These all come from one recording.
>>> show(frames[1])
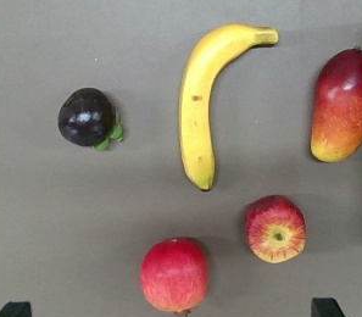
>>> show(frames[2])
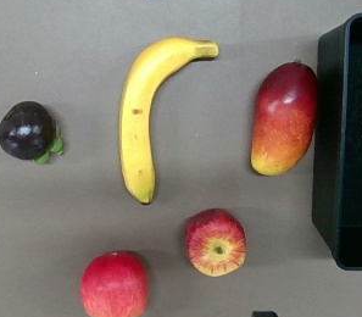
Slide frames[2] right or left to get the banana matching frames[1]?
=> Right.
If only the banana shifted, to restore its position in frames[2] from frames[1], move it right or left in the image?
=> Left.
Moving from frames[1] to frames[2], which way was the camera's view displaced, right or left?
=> Right.
